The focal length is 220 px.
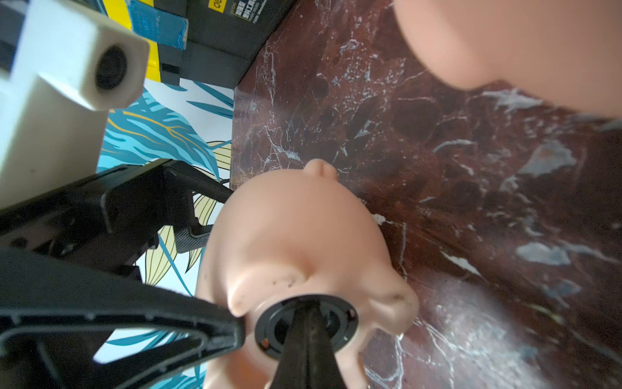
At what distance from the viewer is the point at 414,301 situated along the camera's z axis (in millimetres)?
84

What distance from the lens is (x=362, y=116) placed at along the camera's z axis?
15.6cm

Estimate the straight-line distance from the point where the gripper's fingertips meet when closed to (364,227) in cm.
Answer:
4.4

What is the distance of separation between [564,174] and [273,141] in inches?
10.00

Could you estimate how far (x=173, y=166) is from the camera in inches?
6.18

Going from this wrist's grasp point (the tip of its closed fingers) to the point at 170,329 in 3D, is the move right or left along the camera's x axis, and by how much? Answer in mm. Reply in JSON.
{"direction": "left", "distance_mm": 47}

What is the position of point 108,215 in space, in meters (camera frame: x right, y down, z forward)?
(-0.099, 0.011, 0.110)

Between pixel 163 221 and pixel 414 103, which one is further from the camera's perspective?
pixel 163 221

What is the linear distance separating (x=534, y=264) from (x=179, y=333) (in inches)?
5.16

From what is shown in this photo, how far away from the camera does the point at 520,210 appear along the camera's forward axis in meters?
0.084

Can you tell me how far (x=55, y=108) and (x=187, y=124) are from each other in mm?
465

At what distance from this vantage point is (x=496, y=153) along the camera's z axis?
91 millimetres

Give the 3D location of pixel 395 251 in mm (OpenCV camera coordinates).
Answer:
(54, 33, 131)

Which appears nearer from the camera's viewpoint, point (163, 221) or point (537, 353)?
point (537, 353)

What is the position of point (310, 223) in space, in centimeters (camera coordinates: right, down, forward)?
(0.2, 1.2, 8.7)

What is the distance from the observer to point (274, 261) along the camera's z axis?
0.073m

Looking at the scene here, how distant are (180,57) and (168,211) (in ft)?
0.878

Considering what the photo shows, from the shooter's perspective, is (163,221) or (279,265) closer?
(279,265)

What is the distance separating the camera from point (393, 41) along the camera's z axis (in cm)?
13.4

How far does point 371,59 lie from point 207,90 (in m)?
0.475

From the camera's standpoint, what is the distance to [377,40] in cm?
14.5

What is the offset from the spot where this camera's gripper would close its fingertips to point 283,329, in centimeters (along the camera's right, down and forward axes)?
(-1.0, 0.2, -0.6)

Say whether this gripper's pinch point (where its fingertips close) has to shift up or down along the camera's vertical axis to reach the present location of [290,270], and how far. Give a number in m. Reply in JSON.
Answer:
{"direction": "up", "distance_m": 0.026}

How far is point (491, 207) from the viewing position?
92 mm

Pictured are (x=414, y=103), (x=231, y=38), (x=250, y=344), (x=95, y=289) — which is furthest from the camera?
(x=231, y=38)

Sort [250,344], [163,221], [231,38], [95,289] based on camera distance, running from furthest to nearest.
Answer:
[231,38] → [163,221] → [250,344] → [95,289]
